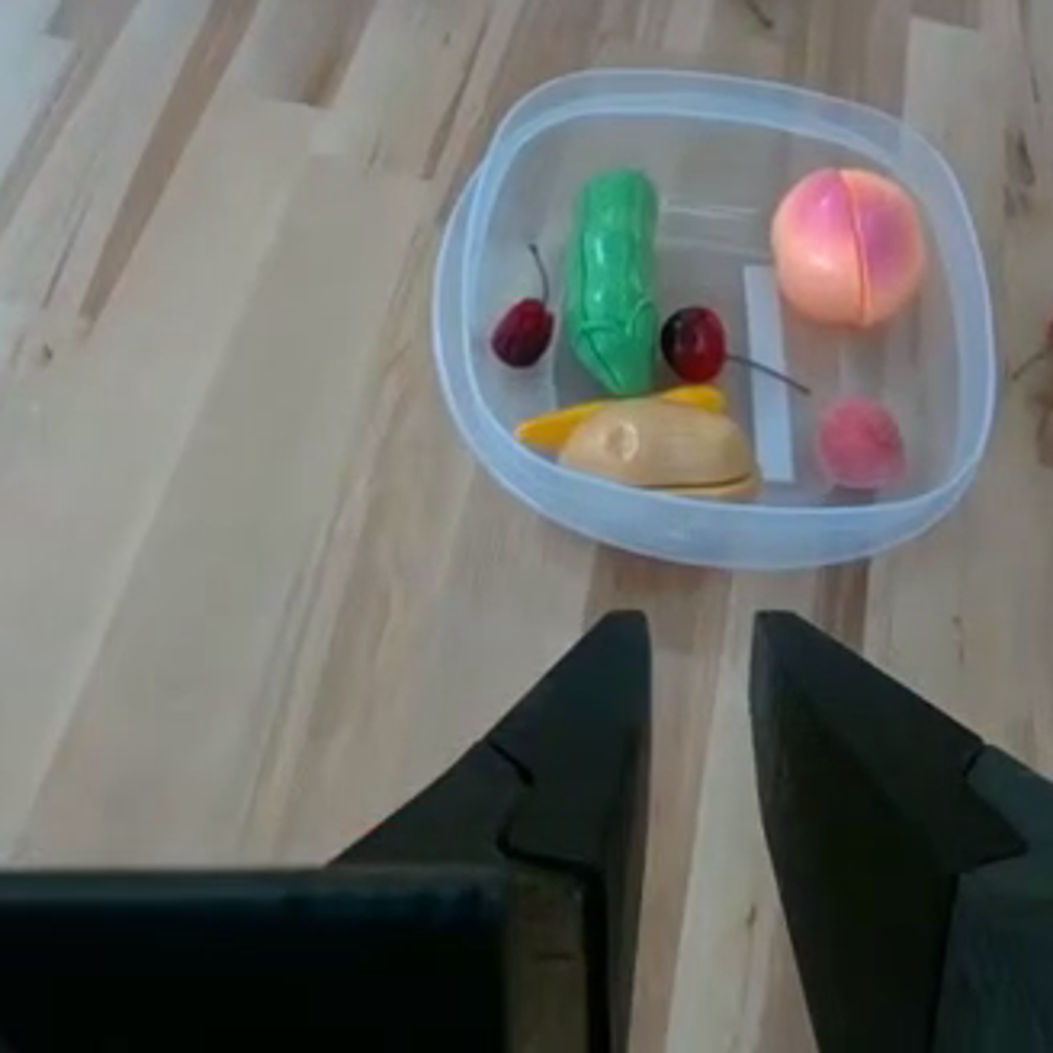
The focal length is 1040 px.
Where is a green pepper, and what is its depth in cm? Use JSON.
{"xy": [617, 274], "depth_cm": 33.1}
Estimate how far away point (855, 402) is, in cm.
34.3
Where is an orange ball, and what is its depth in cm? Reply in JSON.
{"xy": [849, 245], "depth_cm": 33.6}
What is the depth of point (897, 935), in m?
0.068
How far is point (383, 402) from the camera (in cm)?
33.9
